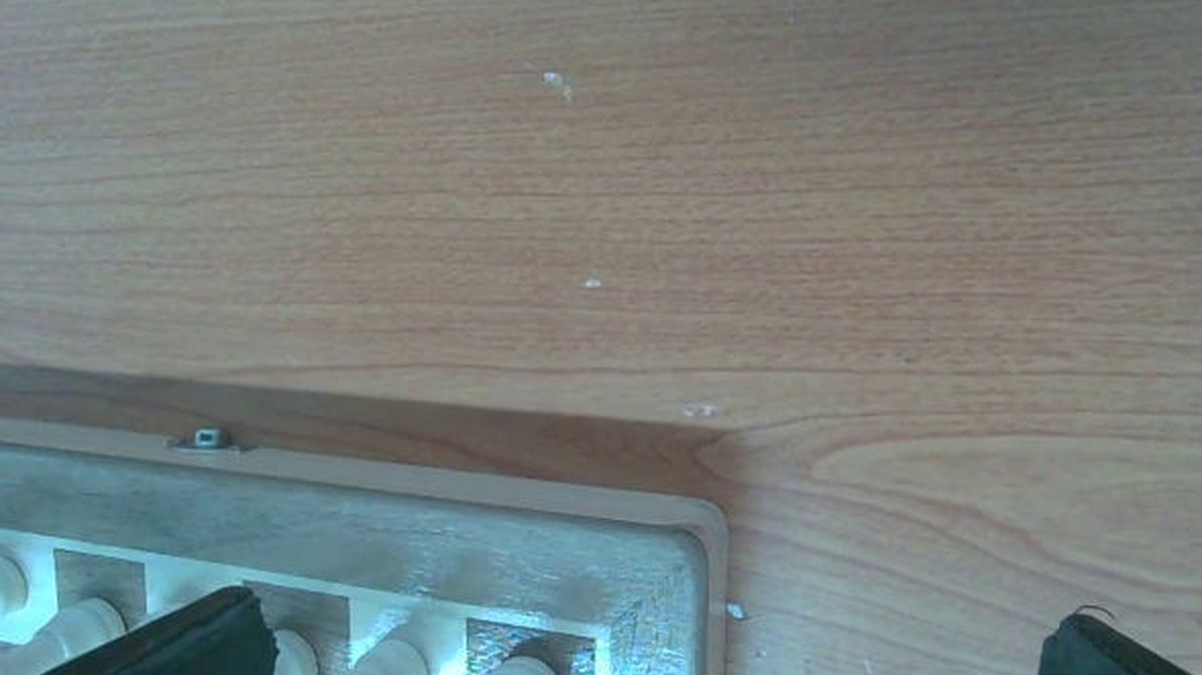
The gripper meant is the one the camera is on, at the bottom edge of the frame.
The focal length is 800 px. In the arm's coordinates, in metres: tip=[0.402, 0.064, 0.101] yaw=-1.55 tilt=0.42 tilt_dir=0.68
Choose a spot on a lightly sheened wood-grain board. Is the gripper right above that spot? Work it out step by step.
Lightly sheened wood-grain board: pixel (858, 213)
Going straight down, the gripper lands at: (768, 472)
Error right in the picture ≈ 0.017 m
Error up in the picture ≈ 0.058 m
Picture right, in the arm's axes = (cos(yaw), sin(yaw)) = (cos(-1.55), sin(-1.55)) = (0.021, -1.000)
Picture up, in the arm's axes = (-sin(yaw), cos(yaw)) = (1.000, 0.021)
Move = error right * picture right + error up * picture up = 0.017 * (0.021, -1.000) + 0.058 * (1.000, 0.021) = (0.058, -0.016) m
New position = tip + move = (0.402, 0.064) + (0.058, -0.016) = (0.460, 0.048) m
Distance to move = sqrt(0.058^2 + (-0.016)^2) = 0.060 m
Lined up (within 0.02 m)? 0.060 >= 0.02, so no
